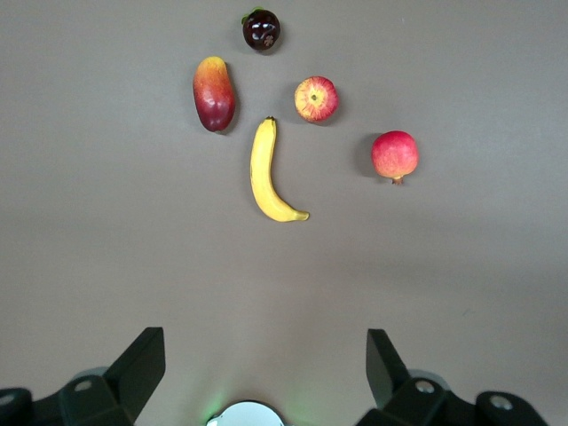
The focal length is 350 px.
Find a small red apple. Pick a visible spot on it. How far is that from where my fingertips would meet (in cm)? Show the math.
Where the fingertips would meet: pixel (265, 346), depth ≈ 16.4 cm
Small red apple: pixel (316, 98), depth ≈ 54.4 cm
Forward = object depth - fingertip depth = 54.4 - 16.4 = 38.0 cm
Right of the fingertips ≈ 5.7 cm
Down from the fingertips ≈ -25.0 cm
Straight-line distance = sqrt(forward^2 + right^2 + down^2) = sqrt(38.0^2 + 5.7^2 + (-25.0)^2) = 45.8 cm
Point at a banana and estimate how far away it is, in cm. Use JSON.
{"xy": [272, 206], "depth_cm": 60.9}
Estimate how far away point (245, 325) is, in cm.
68.8
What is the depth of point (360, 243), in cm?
64.2
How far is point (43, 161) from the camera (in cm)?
65.3
